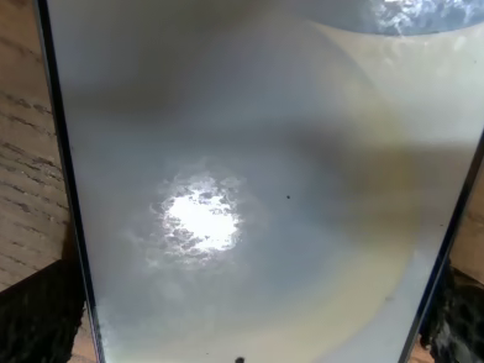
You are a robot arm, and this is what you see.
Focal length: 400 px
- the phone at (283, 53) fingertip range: 0.06 m.
